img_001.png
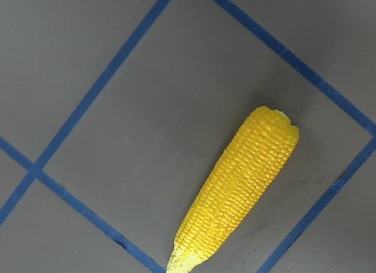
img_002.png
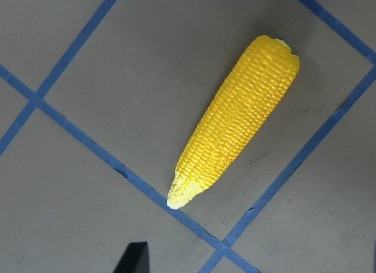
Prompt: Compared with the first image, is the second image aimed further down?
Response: yes

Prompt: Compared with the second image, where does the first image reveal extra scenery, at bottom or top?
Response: top

